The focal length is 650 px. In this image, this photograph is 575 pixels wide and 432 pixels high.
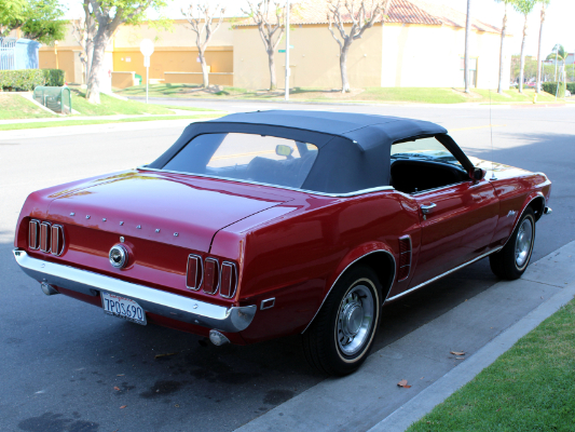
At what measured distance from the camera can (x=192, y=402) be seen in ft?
12.1

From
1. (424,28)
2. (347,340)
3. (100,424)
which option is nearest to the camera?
(100,424)

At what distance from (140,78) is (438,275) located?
60.2m

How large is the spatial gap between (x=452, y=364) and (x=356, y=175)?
55.8 inches

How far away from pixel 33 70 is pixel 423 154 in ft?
76.1

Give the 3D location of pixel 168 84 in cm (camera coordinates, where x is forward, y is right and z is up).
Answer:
(5685, -1036, 1145)

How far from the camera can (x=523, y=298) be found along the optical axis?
568 centimetres

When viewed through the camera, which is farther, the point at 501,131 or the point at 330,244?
the point at 501,131

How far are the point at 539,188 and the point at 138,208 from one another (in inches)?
161

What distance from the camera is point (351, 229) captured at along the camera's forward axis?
12.3 ft

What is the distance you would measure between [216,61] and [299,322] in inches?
2335

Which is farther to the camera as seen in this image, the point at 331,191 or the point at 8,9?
the point at 8,9

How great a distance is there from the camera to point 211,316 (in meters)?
3.24

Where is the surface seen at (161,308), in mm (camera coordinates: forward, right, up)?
(3409, -660, -483)

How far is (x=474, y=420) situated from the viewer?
3230 millimetres

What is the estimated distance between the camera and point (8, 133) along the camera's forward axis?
689 inches

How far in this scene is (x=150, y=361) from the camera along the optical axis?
13.7ft

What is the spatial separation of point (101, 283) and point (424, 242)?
2.14 meters

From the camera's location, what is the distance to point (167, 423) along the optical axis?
344 cm

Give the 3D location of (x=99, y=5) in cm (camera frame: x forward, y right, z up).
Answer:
(2568, -739, 826)

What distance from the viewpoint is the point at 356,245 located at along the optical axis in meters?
3.80

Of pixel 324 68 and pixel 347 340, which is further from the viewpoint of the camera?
pixel 324 68

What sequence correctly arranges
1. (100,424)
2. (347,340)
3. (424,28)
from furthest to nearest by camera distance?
(424,28) > (347,340) > (100,424)
